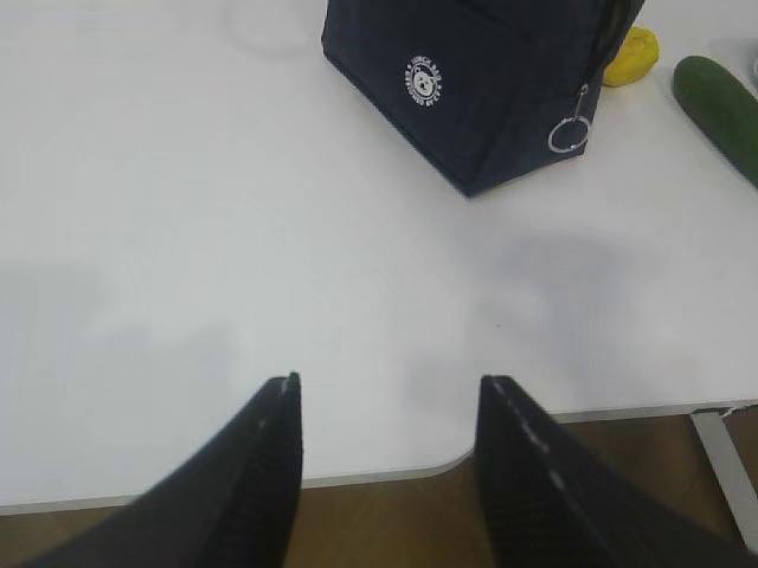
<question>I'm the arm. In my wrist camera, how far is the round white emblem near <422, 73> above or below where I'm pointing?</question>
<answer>5.1cm up</answer>
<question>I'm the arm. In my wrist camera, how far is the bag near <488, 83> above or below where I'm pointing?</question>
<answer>4.8cm up</answer>
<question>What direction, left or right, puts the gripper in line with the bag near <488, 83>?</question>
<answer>Right</answer>
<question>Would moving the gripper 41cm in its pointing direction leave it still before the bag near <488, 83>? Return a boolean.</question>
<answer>False</answer>
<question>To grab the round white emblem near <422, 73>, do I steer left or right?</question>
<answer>Right</answer>
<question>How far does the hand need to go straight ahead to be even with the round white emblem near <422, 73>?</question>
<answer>31.2cm</answer>
